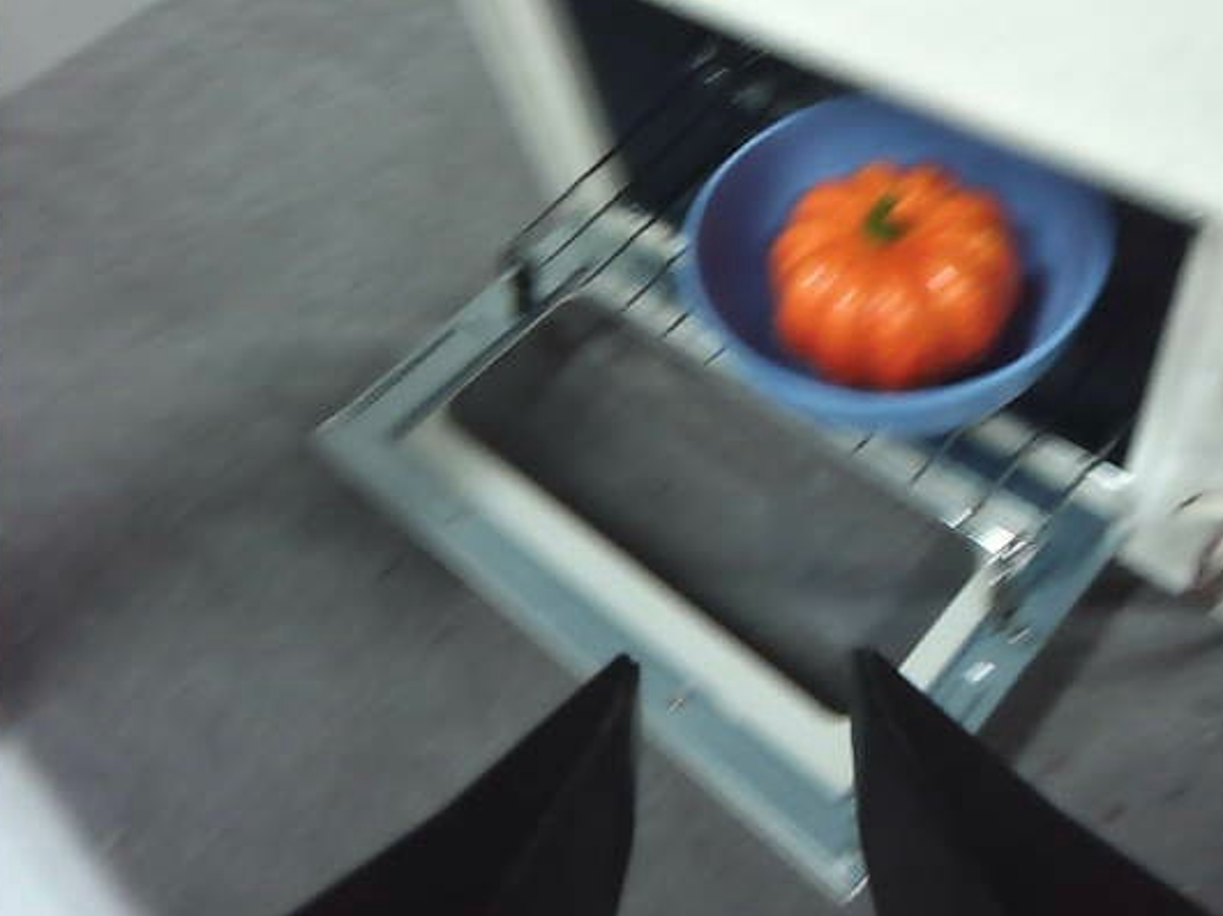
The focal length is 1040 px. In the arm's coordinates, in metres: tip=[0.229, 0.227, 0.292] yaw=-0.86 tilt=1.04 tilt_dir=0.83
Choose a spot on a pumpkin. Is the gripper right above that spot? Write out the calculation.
Pumpkin: pixel (889, 271)
Where the gripper would land: below the image
Gap right in the image ≈ 0.024 m
Gap up in the image ≈ 0.190 m
Image right, in the arm's axes = (cos(yaw), sin(yaw)) = (cos(-0.86), sin(-0.86)) = (0.652, -0.758)
Image up, in the arm's axes = (-sin(yaw), cos(yaw)) = (0.758, 0.652)
Move = gap right · image right + gap up · image up = 0.024 · (0.652, -0.758) + 0.190 · (0.758, 0.652) = (0.160, 0.106) m
Goal = tip + move = (0.229, 0.227) + (0.160, 0.106) = (0.389, 0.333) m
Distance to move = √(0.160² + 0.106²) = 0.192 m
Lined up (within 0.02 m)? 0.192 ≥ 0.02, so no
